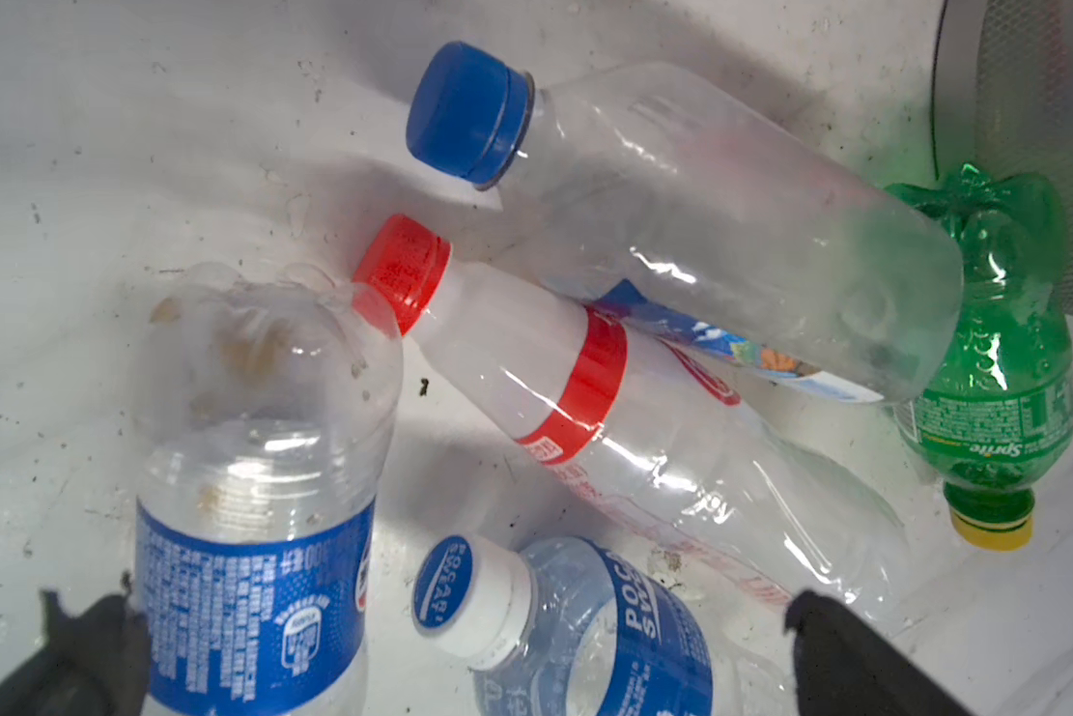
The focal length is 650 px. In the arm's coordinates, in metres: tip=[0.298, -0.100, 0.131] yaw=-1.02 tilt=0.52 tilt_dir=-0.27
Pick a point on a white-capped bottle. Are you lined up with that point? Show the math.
White-capped bottle: at (607, 678)
Going straight down, the gripper lands at: (376, 468)
Error right in the picture ≈ 0.067 m
Error up in the picture ≈ -0.072 m
Picture right, in the arm's axes = (cos(yaw), sin(yaw)) = (cos(-1.02), sin(-1.02)) = (0.523, -0.852)
Picture up, in the arm's axes = (-sin(yaw), cos(yaw)) = (0.852, 0.523)
Move = error right × picture right + error up × picture up = 0.067 × (0.523, -0.852) + (-0.072) × (0.852, 0.523) = (-0.026, -0.095) m
New position = tip + move = (0.298, -0.100) + (-0.026, -0.095) = (0.272, -0.195) m
Length of the move = √((-0.026)² + (-0.095)²) = 0.098 m
Lined up (within 0.02 m)? 0.098 ≥ 0.02, so no
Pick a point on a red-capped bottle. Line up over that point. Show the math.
Red-capped bottle: at (566, 386)
Going straight down, the gripper lands at: (376, 468)
Error right in the picture ≈ 0.057 m
Error up in the picture ≈ 0.007 m
Picture right, in the arm's axes = (cos(yaw), sin(yaw)) = (cos(-1.02), sin(-1.02)) = (0.523, -0.852)
Picture up, in the arm's axes = (-sin(yaw), cos(yaw)) = (0.852, 0.523)
Move = error right × picture right + error up × picture up = 0.057 × (0.523, -0.852) + 0.007 × (0.852, 0.523) = (0.036, -0.045) m
New position = tip + move = (0.298, -0.100) + (0.036, -0.045) = (0.334, -0.145) m
Length of the move = √(0.036² + (-0.045)²) = 0.058 m
Lined up to begin with (within 0.02 m)? 0.058 ≥ 0.02, so no
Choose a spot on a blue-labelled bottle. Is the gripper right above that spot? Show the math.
Blue-labelled bottle: at (255, 498)
Going straight down, the gripper lands at: (376, 468)
Error right in the picture ≈ -0.026 m
Error up in the picture ≈ 0.000 m
Picture right, in the arm's axes = (cos(yaw), sin(yaw)) = (cos(-1.02), sin(-1.02)) = (0.523, -0.852)
Picture up, in the arm's axes = (-sin(yaw), cos(yaw)) = (0.852, 0.523)
Move = error right × picture right + error up × picture up = -0.026 × (0.523, -0.852) + 0.000 × (0.852, 0.523) = (-0.014, 0.022) m
New position = tip + move = (0.298, -0.100) + (-0.014, 0.022) = (0.284, -0.078) m
Length of the move = √((-0.014)² + 0.022²) = 0.026 m
Lined up (within 0.02 m)? 0.026 ≥ 0.02, so no
